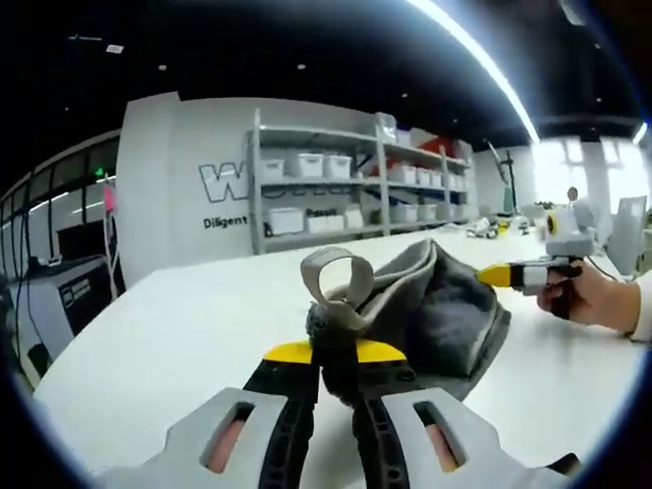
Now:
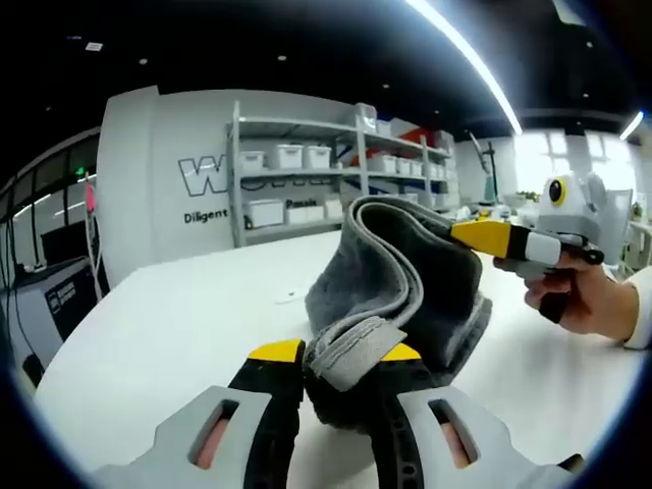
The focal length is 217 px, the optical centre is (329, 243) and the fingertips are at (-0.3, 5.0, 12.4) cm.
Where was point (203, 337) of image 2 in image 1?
[218, 340]
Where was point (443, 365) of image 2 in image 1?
[464, 373]
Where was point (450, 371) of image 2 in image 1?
[470, 379]
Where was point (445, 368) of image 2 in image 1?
[466, 376]
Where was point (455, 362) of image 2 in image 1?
[475, 370]
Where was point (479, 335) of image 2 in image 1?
[499, 345]
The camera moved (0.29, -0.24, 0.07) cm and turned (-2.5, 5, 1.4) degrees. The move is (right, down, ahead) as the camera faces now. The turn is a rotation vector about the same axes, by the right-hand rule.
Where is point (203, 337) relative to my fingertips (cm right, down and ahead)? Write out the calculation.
Same point in image 1: (218, 340)
Lens distortion: too large to triangulate
Estimated depth ≈ 23.7 cm
Right of the camera ≈ -17.1 cm
Down from the camera ≈ 12.7 cm
From the fingertips = (right, down, depth) - fingertips = (-17.1, 12.7, 23.7) - (-0.3, 5.0, 12.4) = (-16.8, 7.7, 11.3) cm
Would the fingertips close on that exact spot? no
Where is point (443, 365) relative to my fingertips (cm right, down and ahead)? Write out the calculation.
Same point in image 1: (464, 373)
Lens distortion: too large to triangulate
Estimated depth ≈ 14.4 cm
Right of the camera ≈ 9.7 cm
Down from the camera ≈ 10.3 cm
From the fingertips = (right, down, depth) - fingertips = (9.7, 10.3, 14.4) - (-0.3, 5.0, 12.4) = (10.0, 5.3, 2.0) cm
Would the fingertips close on that exact spot? no
